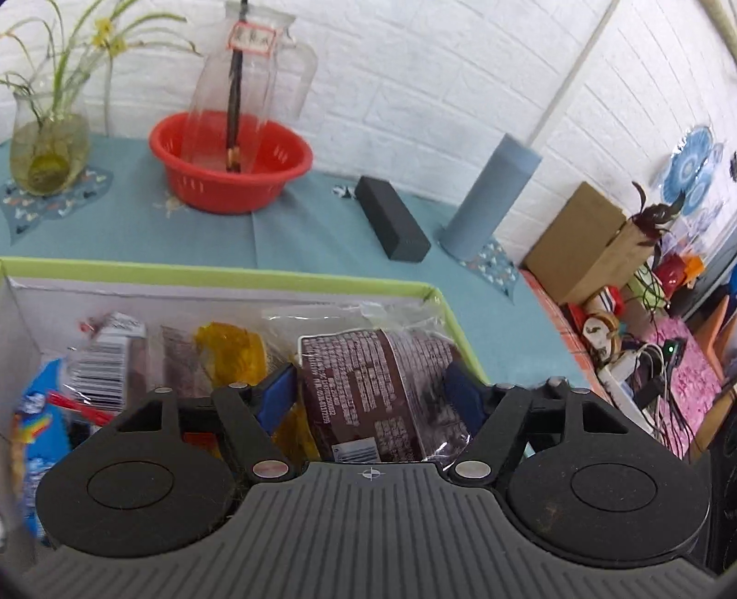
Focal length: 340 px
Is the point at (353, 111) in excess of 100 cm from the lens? no
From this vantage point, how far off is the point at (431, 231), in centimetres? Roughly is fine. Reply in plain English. Relative to the camera, the point at (431, 231) sits at a depth of 50 cm.
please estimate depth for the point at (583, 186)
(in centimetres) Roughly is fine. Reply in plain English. The point at (583, 186) appears at a camera distance of 65 cm.
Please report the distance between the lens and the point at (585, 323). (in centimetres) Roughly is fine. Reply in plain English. The camera is separated from the point at (585, 323) by 66 cm.
